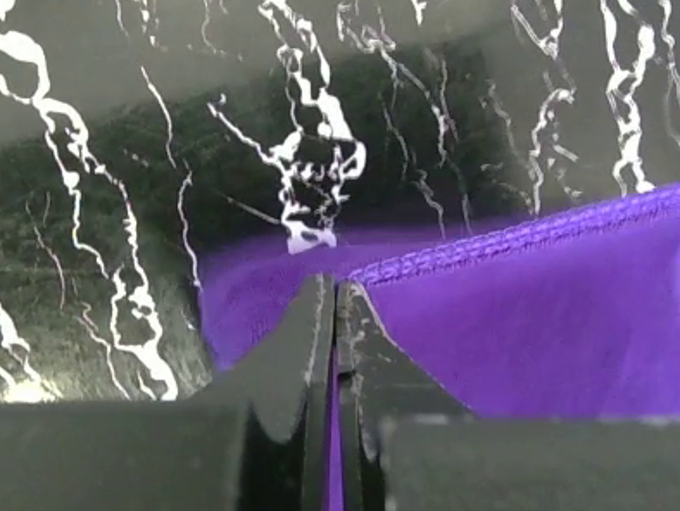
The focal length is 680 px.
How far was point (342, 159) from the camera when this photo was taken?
375 mm

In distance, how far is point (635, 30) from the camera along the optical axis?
0.425 m

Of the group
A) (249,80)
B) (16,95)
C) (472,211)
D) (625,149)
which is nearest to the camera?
(16,95)

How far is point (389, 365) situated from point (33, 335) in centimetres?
28.8

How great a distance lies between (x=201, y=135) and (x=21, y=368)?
147 millimetres

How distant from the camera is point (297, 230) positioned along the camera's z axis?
369 millimetres

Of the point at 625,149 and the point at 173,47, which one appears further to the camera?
the point at 625,149

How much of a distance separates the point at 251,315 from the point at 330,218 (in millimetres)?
68

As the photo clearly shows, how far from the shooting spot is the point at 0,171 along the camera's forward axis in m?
0.329

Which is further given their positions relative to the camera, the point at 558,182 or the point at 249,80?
the point at 558,182

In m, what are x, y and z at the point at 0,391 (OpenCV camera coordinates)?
(-0.166, 0.066, 0.333)

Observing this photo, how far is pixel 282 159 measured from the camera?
36.6 centimetres

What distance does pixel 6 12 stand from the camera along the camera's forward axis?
326 mm

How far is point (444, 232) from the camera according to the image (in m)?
0.393

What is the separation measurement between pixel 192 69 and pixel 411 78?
12.4cm

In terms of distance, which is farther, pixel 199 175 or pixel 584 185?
pixel 584 185

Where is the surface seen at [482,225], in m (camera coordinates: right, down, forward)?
(0.084, -0.018, 0.399)

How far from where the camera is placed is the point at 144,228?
0.348 meters

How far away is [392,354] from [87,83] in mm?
292

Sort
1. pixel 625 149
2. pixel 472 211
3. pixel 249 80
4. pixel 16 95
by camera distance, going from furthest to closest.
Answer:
pixel 625 149
pixel 472 211
pixel 249 80
pixel 16 95

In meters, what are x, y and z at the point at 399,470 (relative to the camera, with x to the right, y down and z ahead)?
(0.003, 0.011, 0.036)

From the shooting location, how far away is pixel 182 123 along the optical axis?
0.351 meters

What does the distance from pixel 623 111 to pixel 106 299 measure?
0.332 m
